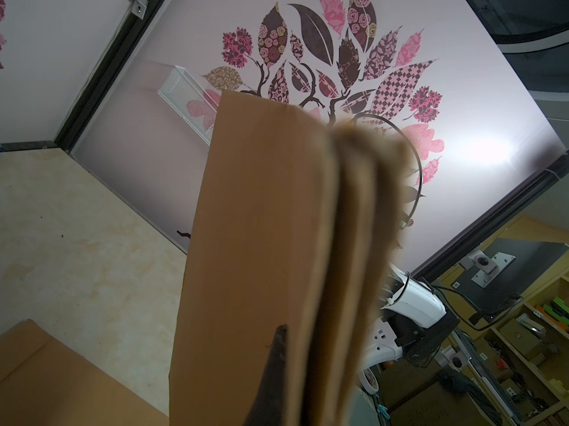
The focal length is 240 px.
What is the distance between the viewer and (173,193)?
714 millimetres

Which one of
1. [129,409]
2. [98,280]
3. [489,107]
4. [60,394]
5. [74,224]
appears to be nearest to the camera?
[60,394]

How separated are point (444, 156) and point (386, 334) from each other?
1.561 feet

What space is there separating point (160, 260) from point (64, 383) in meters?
0.29

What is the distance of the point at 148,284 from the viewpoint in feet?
1.79

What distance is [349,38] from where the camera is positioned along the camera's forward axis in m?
0.57

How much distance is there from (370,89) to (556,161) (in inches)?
21.13

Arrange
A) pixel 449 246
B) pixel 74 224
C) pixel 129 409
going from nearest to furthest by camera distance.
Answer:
pixel 129 409
pixel 74 224
pixel 449 246

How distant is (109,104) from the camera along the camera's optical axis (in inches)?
25.32

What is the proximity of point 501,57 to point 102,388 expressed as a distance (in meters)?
1.02

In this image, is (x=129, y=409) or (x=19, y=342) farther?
(x=129, y=409)

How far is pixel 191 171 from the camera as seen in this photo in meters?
0.69

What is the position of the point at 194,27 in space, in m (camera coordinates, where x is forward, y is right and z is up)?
(0.587, -0.226, 0.437)

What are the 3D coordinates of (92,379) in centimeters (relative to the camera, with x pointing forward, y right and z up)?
(36.9, -28.5, -23.2)

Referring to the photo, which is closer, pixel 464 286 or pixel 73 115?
pixel 73 115

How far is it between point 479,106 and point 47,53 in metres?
0.99

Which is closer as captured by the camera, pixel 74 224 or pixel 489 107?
pixel 74 224

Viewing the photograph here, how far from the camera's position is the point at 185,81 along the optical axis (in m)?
0.62

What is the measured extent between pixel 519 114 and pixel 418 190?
0.30 m

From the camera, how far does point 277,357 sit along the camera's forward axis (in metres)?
0.07

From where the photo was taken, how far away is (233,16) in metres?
0.58

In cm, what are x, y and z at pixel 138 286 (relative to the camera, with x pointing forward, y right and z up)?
(52.5, -31.2, -14.7)

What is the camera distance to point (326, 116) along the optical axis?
63.2 cm
